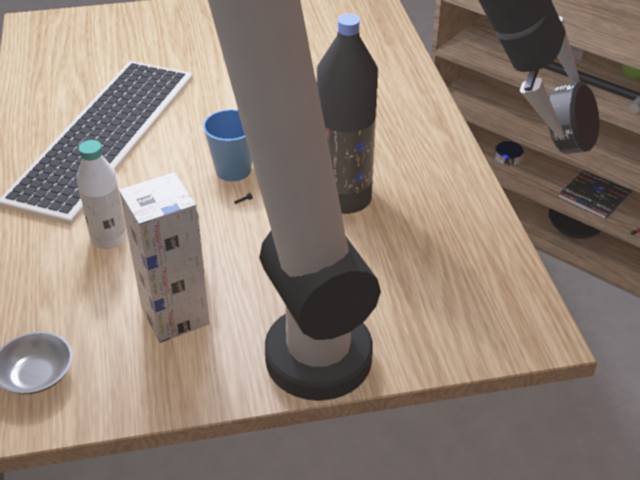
**What depth would a depth sensor at the camera report for the bottle at pixel (100, 198), in m?**
1.30

**Does the can at pixel (575, 117) fall at a range of less than 2.2 metres from the camera?**
Yep

**What's the distance from my viewpoint to the cup at pixel (228, 151), in m?**
1.43

